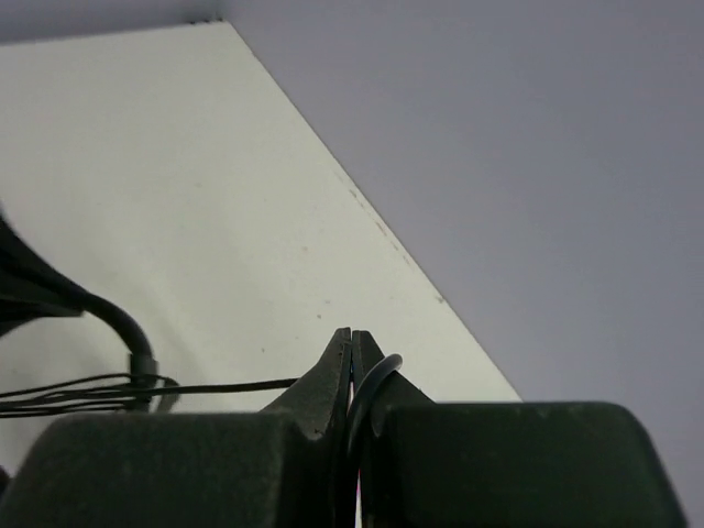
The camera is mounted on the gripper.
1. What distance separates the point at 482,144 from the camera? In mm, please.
558 millimeters
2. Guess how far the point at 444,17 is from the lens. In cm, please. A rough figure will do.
52 centimeters
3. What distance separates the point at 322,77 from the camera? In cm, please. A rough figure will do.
70 centimeters
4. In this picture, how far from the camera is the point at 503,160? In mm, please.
547 millimeters
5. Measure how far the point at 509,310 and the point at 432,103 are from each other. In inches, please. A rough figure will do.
12 inches
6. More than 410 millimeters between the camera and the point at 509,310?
yes
